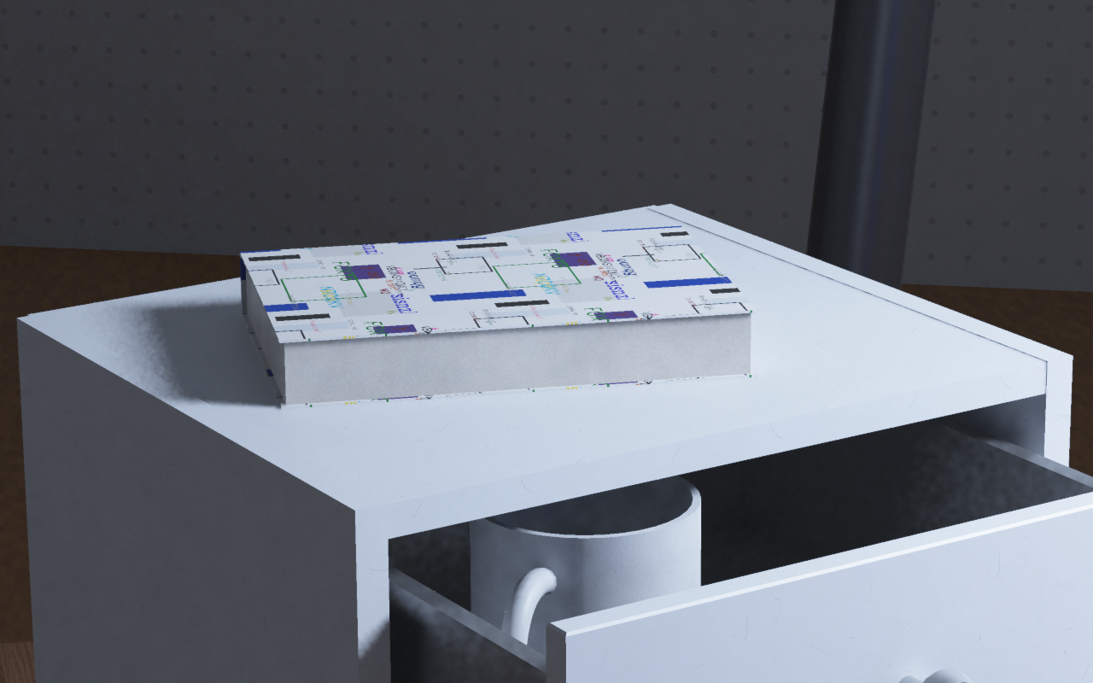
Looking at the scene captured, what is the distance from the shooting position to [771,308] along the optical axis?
147.7 cm

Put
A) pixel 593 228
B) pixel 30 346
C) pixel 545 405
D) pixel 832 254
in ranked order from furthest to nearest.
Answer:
pixel 832 254 > pixel 593 228 > pixel 30 346 > pixel 545 405

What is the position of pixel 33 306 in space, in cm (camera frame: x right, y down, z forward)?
(-74.8, -5.2, 528.6)

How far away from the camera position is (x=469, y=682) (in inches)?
48.90

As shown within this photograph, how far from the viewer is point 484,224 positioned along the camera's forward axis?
545.5 cm

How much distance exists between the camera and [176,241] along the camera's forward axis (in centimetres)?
554.9

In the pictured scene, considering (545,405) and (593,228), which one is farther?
(593,228)

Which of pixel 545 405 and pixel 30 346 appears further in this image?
pixel 30 346

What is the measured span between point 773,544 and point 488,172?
3.899 metres

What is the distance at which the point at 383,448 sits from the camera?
1.311 metres

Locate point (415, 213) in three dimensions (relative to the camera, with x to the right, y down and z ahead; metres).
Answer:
(-0.198, -0.193, 5.470)

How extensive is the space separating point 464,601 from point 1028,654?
284 mm

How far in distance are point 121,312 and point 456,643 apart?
29.6 cm

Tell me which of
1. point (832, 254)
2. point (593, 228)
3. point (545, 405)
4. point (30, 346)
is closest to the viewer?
point (545, 405)

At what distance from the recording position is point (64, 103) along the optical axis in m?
5.516

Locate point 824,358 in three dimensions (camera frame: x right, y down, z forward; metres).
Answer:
(0.108, 0.006, 1.412)

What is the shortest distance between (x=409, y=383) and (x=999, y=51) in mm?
3966

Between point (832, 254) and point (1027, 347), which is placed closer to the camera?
point (1027, 347)

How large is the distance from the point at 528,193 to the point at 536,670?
4.241 meters

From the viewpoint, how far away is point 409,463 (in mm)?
1296

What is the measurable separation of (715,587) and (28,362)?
1.223 feet

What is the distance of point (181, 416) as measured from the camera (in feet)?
4.437

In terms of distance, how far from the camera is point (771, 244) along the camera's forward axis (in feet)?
5.145
